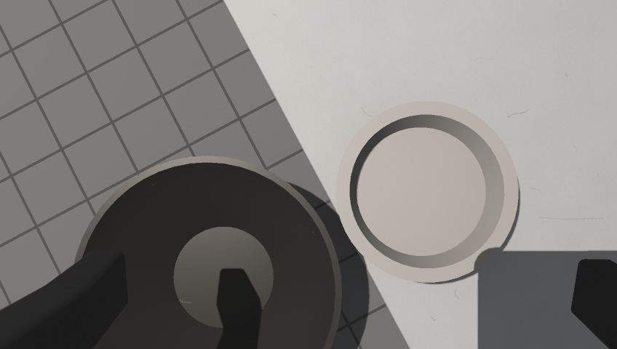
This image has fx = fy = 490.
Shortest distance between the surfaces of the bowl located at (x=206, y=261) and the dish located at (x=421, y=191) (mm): 16
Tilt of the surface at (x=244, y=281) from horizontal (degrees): 0
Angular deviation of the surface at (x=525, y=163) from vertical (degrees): 90
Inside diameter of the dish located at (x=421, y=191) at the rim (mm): 55
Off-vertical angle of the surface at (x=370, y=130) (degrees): 89
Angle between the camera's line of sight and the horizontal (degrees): 87
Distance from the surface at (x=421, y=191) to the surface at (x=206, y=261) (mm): 85
